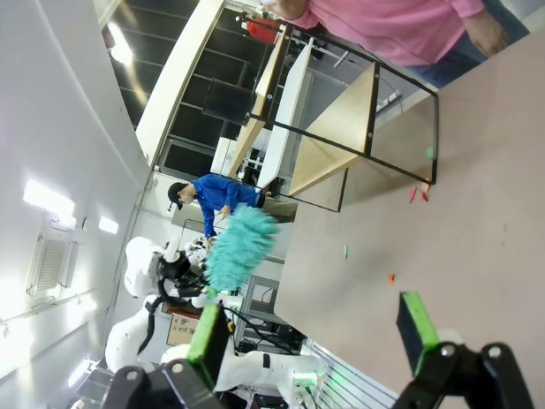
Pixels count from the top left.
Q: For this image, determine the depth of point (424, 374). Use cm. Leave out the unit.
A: 7.9
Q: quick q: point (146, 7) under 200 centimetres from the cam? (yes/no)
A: No
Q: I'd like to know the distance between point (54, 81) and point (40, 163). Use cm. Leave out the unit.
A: 69.1
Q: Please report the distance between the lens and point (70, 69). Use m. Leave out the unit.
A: 1.975
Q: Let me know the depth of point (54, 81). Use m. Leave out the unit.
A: 1.871
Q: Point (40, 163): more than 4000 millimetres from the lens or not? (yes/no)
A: No
